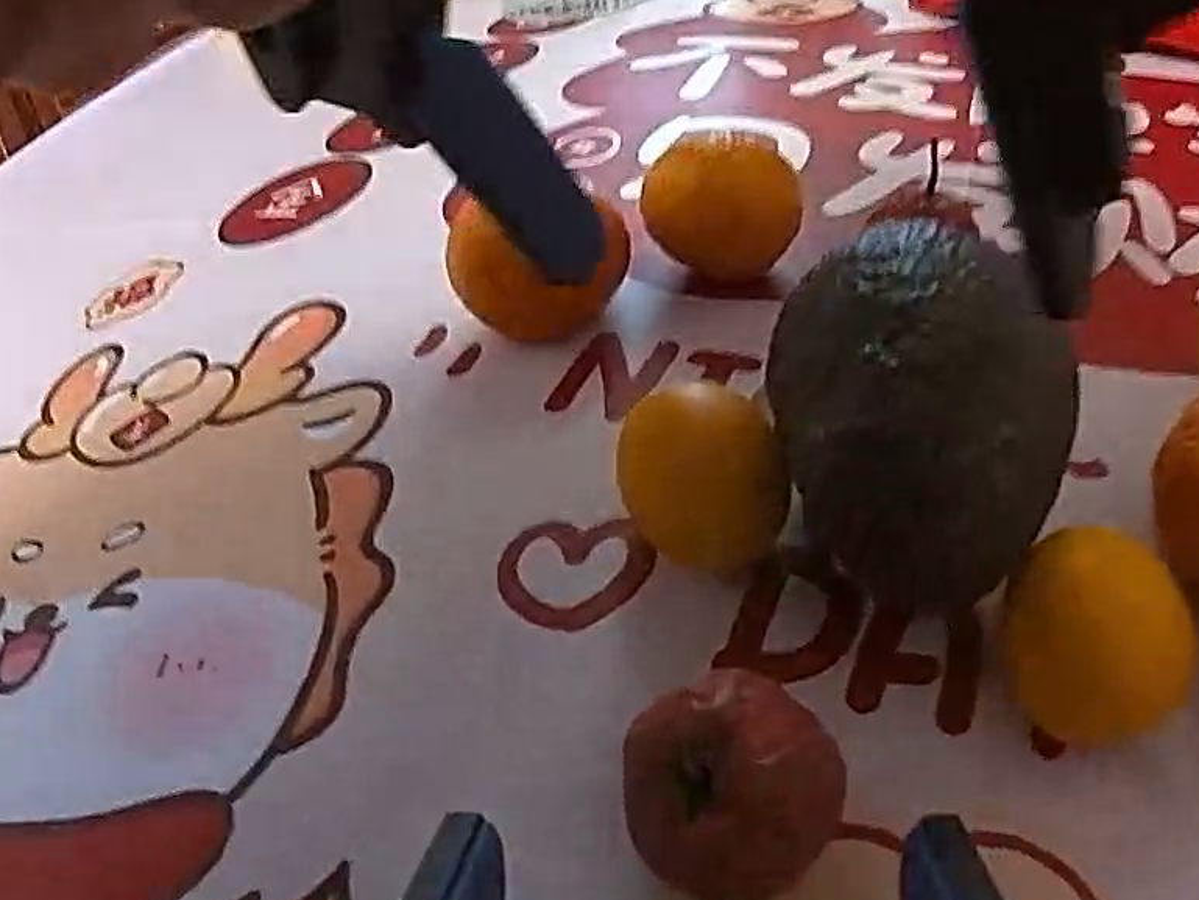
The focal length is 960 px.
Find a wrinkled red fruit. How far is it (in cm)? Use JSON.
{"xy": [733, 786], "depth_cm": 12.3}
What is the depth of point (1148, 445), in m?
0.196
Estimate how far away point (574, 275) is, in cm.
17.6
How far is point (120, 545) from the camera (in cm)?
19.5
